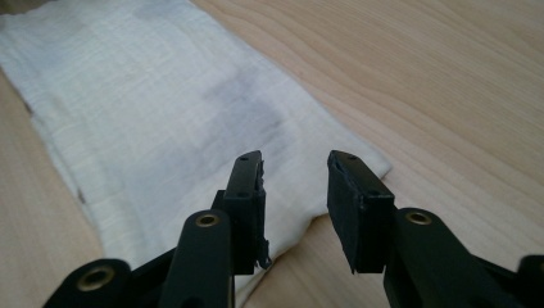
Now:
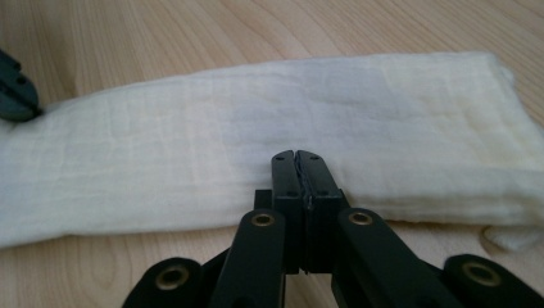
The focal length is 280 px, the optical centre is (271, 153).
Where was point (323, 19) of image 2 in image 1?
out of view
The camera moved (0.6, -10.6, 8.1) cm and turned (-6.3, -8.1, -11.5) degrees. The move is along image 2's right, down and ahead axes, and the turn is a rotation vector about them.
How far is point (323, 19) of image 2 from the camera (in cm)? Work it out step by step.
In image 1: out of view, so can't triangulate
Depth ~ 15.2 cm
